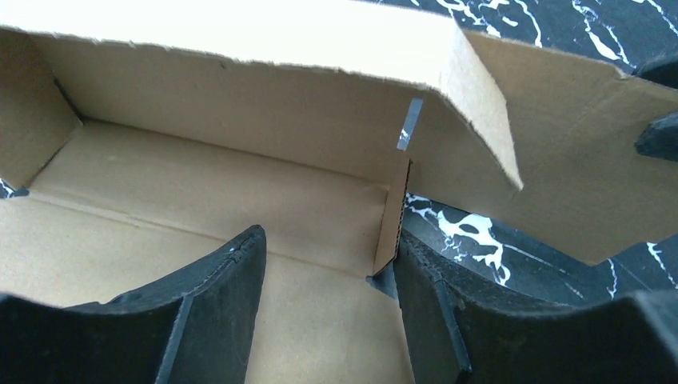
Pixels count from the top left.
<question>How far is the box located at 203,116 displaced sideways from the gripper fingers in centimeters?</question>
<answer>6.0 centimetres to the left</answer>
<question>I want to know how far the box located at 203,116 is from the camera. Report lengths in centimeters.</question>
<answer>16.5 centimetres</answer>
